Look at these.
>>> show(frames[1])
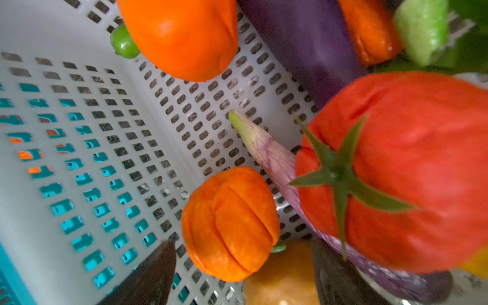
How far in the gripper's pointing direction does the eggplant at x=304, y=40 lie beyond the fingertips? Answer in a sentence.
Projected onto the approach axis, the distance from the fingertips to the eggplant at x=304, y=40 comes to 5.4 cm.
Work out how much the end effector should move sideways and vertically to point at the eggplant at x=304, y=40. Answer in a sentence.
For a straight-on approach to the eggplant at x=304, y=40, shift the end effector 3.7 cm to the right and 9.7 cm up.
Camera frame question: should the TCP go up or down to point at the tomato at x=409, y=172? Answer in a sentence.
In this camera frame, the fingers aim at the tomato at x=409, y=172 once they move up.
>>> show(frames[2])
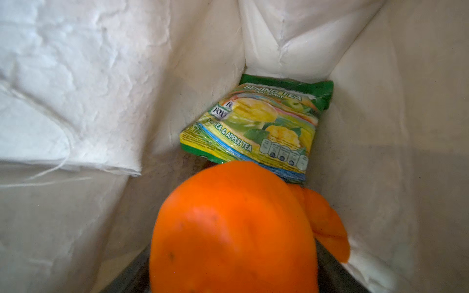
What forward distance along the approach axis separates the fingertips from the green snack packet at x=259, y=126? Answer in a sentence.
For the fingertips to be even with the green snack packet at x=259, y=126, the arm must advance 8.2 cm.
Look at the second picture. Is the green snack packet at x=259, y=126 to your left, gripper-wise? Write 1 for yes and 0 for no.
0
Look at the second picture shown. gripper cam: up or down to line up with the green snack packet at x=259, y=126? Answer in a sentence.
Seen from the hand camera, aiming at the green snack packet at x=259, y=126 calls for a shift up.
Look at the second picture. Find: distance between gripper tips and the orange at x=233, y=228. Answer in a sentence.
Distance from the claw tips to the orange at x=233, y=228 is estimated at 4.0 cm.
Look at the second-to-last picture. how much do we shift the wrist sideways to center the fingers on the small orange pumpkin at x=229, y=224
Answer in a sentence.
The lateral shift required before the jaws line up with the small orange pumpkin at x=229, y=224 is 0.7 cm to the left.
